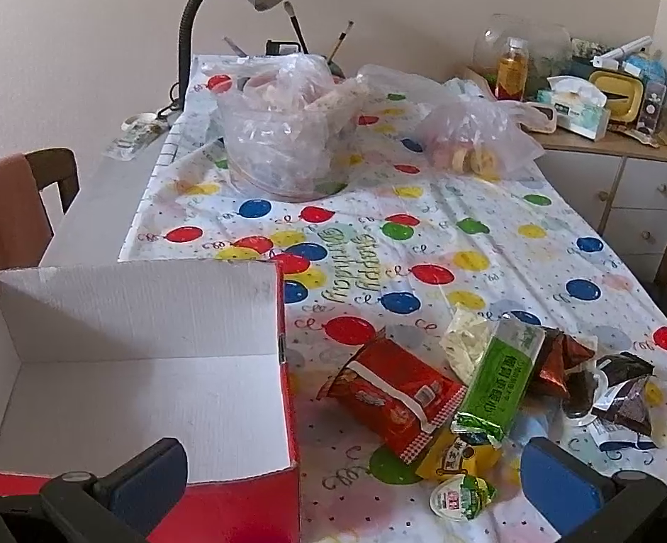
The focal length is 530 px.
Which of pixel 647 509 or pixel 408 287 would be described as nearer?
pixel 647 509

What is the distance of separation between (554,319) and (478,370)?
176mm

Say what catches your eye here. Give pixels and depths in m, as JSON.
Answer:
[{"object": "yellow packet", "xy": [457, 456], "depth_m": 0.370}, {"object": "red box", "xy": [106, 383], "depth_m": 0.431}, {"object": "green packet", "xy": [500, 387], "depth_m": 0.400}, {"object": "balloon-print tablecloth", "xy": [475, 262], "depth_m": 0.619}, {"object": "red packet", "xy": [397, 397], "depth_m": 0.401}, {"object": "small jelly cup", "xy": [461, 497], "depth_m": 0.343}]

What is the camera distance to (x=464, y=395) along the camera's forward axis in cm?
40.7

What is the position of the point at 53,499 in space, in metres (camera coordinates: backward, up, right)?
(-0.079, -0.039, -0.050)

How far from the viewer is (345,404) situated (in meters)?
0.412

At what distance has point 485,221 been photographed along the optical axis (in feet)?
2.328

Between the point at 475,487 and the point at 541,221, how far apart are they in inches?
18.95

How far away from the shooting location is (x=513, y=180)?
0.829 m

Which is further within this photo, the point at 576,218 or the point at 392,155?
the point at 392,155

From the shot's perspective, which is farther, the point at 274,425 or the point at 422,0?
the point at 422,0

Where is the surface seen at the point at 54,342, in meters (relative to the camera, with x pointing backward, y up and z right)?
(-0.434, -0.060, -0.254)

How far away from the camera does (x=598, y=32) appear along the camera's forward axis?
1125 mm

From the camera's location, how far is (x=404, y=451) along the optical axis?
38.0 cm

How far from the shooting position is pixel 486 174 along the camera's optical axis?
32.36 inches

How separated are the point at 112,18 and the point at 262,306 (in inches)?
33.80

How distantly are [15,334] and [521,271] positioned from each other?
1.814 ft

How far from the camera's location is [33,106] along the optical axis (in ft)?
3.331
